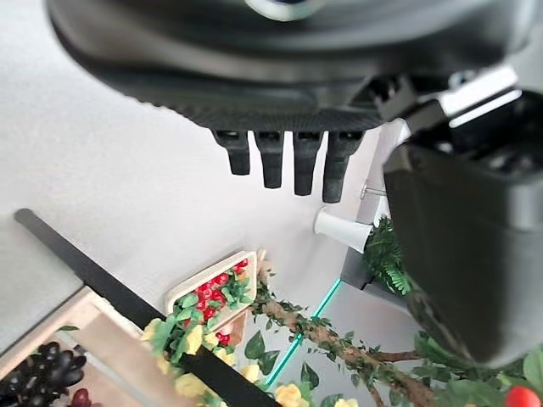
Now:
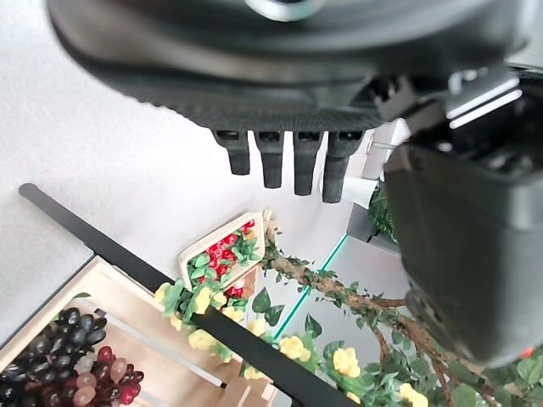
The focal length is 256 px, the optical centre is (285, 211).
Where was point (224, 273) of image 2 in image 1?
[211, 316]
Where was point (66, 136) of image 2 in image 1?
[72, 166]
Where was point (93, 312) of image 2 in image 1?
[73, 349]
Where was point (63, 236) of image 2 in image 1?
[50, 266]
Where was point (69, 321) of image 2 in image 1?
[48, 357]
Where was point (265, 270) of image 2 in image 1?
[255, 316]
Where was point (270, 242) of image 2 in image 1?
[262, 284]
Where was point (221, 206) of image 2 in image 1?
[216, 243]
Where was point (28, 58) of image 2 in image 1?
[48, 91]
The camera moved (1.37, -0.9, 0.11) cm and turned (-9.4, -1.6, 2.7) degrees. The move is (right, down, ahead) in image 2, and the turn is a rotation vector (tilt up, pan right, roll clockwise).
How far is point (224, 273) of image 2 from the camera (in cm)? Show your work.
Same point in image 1: (211, 316)
Lens distortion: small
Without the rotation = (211, 316) rotated by (9.4, 1.6, -2.7) degrees = (226, 272)
Disparity in x = 226 − 224 = 2 px, too small to triangulate
Depth by eye ≈ 106.8 cm
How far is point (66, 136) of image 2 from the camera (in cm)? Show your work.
Same point in image 1: (72, 166)
Lens distortion: small
Without the rotation = (72, 166) rotated by (9.4, 1.6, -2.7) degrees = (73, 133)
Disparity in x = 73 − 66 = 7 px, too small to triangulate
Depth by eye ≈ 56.9 cm
